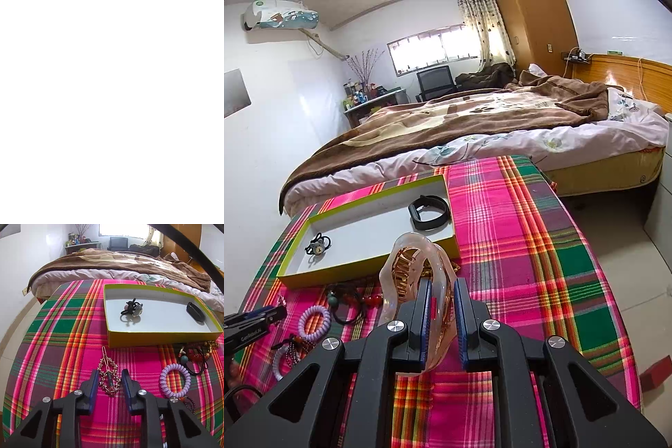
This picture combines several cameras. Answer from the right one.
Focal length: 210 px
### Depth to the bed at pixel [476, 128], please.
Approx. 75.4 centimeters.

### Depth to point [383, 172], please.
Approx. 70.1 centimeters.

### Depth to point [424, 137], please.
Approx. 80.8 centimeters.

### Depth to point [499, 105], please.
Approx. 107.1 centimeters.

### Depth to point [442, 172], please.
Approx. 41.5 centimeters.

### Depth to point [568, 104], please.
Approx. 86.4 centimeters.

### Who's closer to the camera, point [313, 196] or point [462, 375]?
Point [462, 375].

